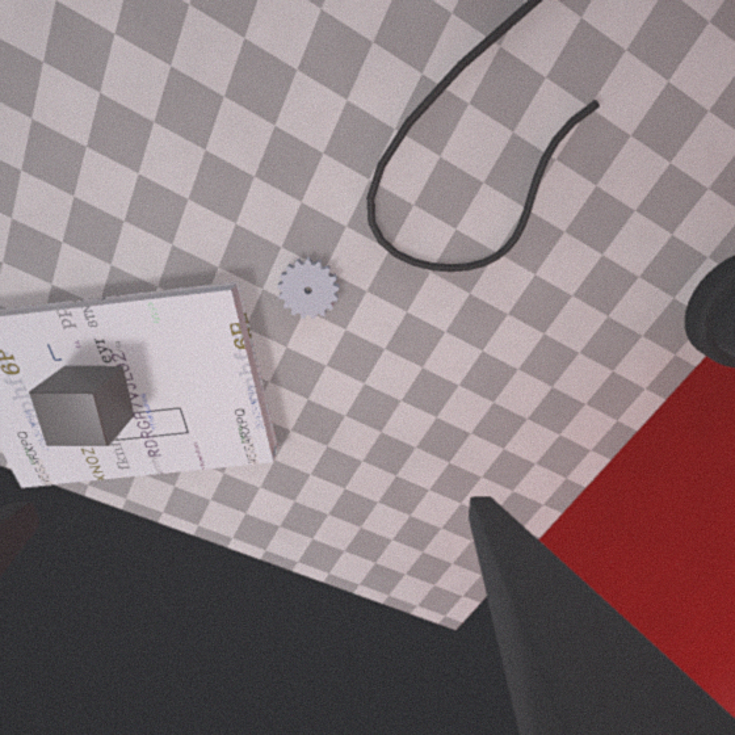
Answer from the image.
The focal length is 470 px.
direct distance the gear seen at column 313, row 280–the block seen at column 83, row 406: 179 millimetres
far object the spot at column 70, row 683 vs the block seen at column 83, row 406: the spot at column 70, row 683
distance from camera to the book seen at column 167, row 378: 357 millimetres
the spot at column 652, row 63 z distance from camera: 293 millimetres
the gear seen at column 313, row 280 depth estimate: 340 millimetres
